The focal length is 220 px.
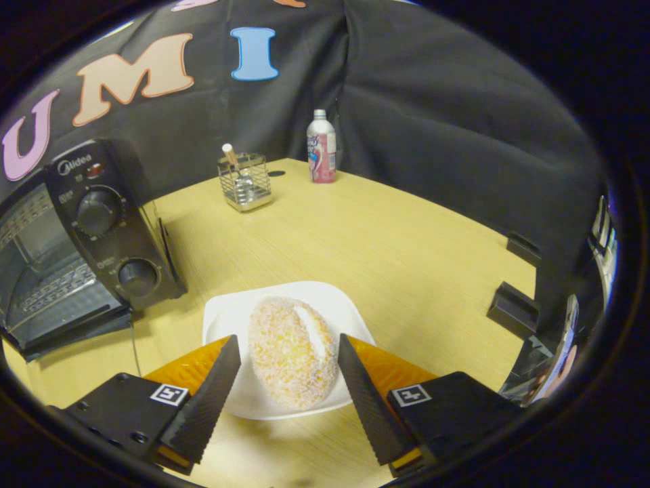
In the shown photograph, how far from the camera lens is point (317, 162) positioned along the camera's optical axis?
440 mm

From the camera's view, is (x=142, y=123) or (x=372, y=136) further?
(x=372, y=136)

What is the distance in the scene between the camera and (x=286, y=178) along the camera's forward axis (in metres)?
0.520

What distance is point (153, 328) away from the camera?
155 millimetres

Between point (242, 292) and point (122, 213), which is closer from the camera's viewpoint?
point (122, 213)

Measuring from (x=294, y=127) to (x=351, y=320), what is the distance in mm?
729

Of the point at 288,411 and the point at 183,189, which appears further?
the point at 183,189

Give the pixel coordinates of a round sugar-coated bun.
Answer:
(292,352)

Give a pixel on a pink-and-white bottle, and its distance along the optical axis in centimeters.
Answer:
[321, 148], 42.2 centimeters

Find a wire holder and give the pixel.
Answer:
(246, 180)

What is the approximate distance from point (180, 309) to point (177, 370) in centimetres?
12.9

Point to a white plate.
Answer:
[228, 315]

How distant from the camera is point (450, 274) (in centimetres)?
23.9

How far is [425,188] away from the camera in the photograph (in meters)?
0.665

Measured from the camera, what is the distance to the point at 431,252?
0.901 feet

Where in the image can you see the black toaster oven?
[82,230]

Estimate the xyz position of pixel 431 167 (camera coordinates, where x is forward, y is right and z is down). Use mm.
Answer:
(613, 347, -278)

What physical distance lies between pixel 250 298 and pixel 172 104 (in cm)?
60.7

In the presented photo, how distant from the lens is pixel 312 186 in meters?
0.468

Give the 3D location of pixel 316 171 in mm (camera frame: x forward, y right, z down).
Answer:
(453, -15, -177)

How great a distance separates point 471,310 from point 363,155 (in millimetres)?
717

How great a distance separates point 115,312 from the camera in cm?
13.2
